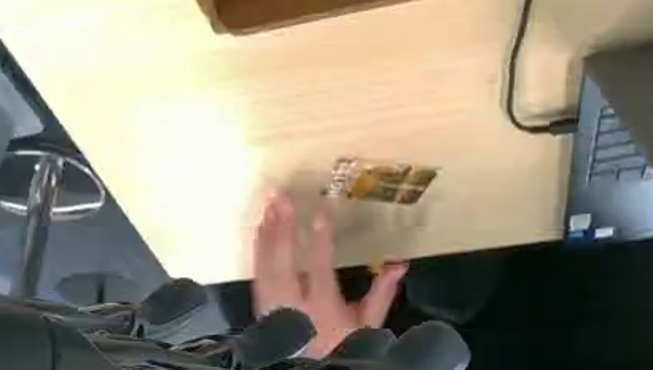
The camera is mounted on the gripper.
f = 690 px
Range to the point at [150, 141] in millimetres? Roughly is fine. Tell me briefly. Seen from the camera, the point at [150, 141] lies at a depth of 496 millimetres.
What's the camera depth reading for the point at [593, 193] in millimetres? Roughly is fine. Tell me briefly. In this image, the depth of the point at [593, 193] is roughly 569 millimetres.
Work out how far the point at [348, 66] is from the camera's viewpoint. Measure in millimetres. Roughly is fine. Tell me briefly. In this image, the depth of the point at [348, 66] is roughly 444 millimetres.
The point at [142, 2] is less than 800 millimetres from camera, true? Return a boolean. true
